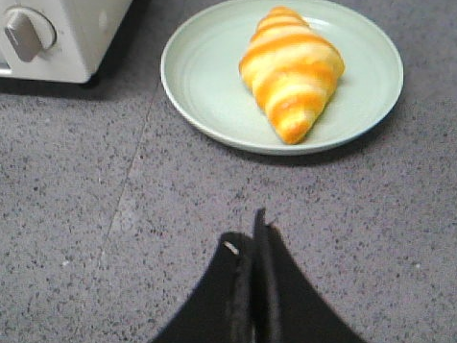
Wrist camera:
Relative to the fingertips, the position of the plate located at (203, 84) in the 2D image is higher.
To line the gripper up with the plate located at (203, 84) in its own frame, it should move 3.8 centimeters left and 2.8 centimeters down.
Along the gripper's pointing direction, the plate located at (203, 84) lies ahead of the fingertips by 29.5 centimeters.
